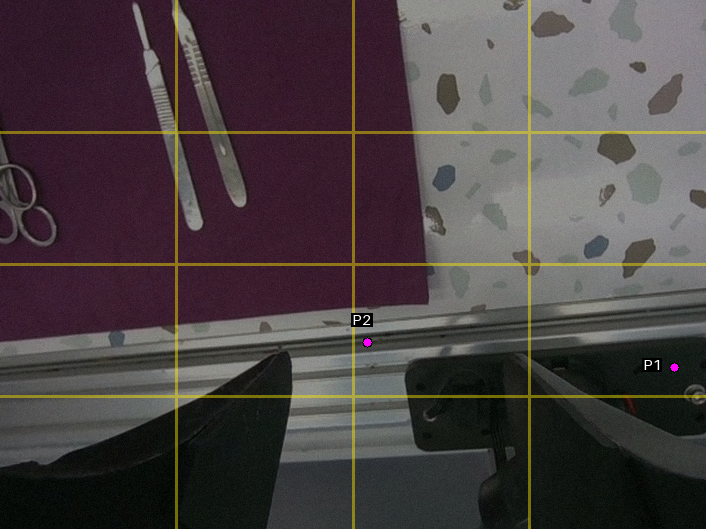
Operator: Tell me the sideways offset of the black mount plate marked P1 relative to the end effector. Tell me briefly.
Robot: 17.7 centimetres to the right or so.
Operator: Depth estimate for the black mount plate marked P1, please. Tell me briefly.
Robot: Depth: 31.4 centimetres.
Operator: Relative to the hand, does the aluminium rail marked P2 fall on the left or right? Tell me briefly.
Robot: Left.
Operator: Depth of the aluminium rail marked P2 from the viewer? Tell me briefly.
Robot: Depth: 33.3 centimetres.
